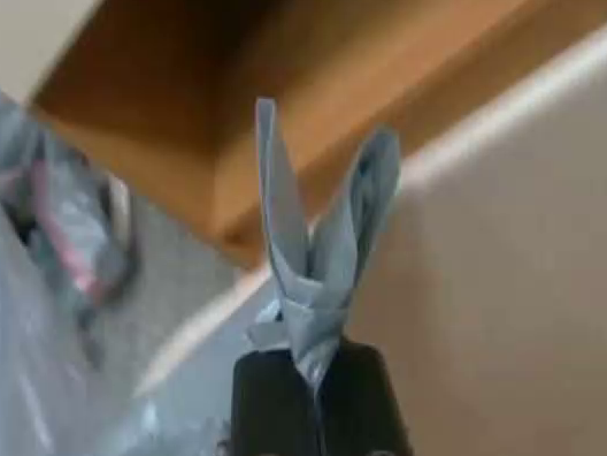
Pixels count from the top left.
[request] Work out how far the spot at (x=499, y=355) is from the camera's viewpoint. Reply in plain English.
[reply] The camera is 21.3 centimeters from the spot at (x=499, y=355).
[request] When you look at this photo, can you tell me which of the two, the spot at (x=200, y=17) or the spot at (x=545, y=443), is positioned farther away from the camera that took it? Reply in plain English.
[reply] The spot at (x=200, y=17) is further.
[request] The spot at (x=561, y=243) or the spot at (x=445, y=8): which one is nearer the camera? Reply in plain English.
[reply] The nearer one is the spot at (x=561, y=243).
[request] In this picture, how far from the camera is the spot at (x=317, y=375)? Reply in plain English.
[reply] It's about 11.6 centimeters away.
